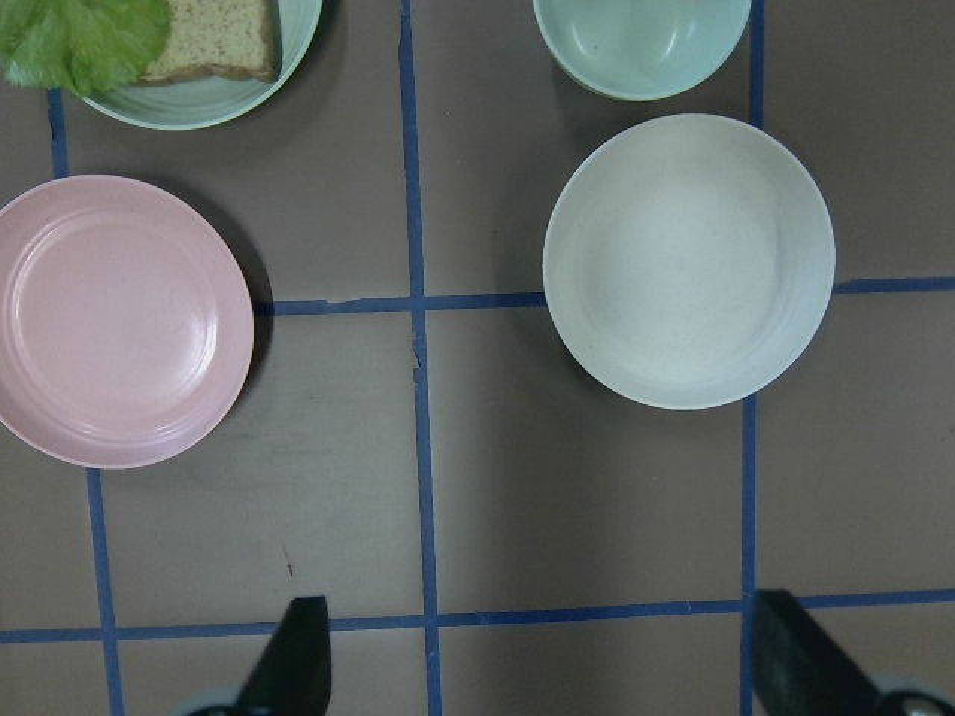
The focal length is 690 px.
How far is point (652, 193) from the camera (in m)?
0.48
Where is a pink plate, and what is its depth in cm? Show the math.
Position in the image: (127, 306)
Edges: (126, 179), (126, 467)
Span in pixels = 467 − 179 = 288 px
Real span ≈ 20.2 cm
Depth = focal length × real span / span in pixels = 690 × 20.2 / 288 = 48.4 cm
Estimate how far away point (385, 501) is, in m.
0.51
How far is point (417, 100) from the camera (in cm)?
47.8
